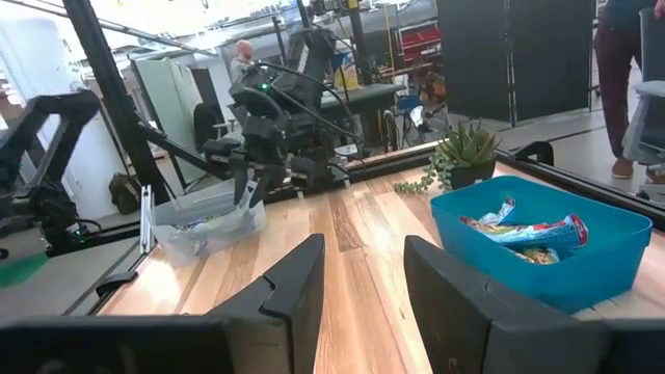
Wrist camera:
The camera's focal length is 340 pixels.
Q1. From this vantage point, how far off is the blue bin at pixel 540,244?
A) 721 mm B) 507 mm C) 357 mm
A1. C) 357 mm

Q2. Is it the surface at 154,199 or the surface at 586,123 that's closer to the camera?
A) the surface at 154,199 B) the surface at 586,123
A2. A) the surface at 154,199

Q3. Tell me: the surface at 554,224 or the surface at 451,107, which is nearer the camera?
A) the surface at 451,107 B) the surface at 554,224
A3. B) the surface at 554,224

